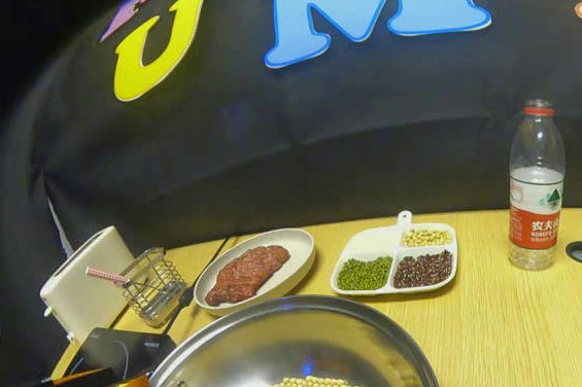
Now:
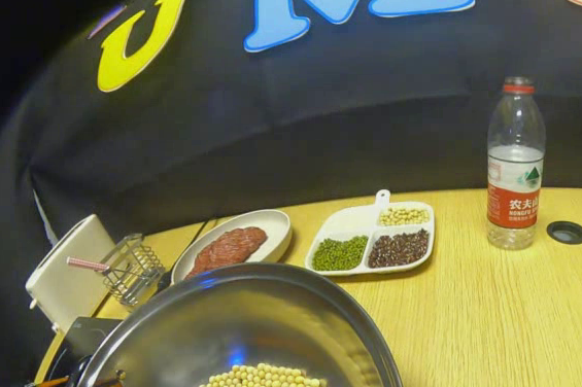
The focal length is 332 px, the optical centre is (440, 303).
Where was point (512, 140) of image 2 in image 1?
[533, 162]
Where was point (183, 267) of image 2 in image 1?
[205, 283]
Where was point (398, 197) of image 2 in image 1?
[419, 218]
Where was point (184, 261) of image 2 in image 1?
[206, 278]
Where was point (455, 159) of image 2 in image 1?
[476, 180]
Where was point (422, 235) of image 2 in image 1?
[446, 256]
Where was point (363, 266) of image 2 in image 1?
[388, 286]
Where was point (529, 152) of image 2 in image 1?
[550, 174]
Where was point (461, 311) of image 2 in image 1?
[487, 330]
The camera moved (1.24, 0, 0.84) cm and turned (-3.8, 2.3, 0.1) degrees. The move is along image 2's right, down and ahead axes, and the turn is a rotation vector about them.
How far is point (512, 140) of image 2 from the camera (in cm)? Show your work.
In image 1: (533, 162)
Lens distortion: too large to triangulate
Estimated depth ≈ 28.5 cm
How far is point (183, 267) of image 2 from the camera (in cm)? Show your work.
In image 1: (205, 283)
Lens distortion: too large to triangulate
Estimated depth ≈ 40.6 cm
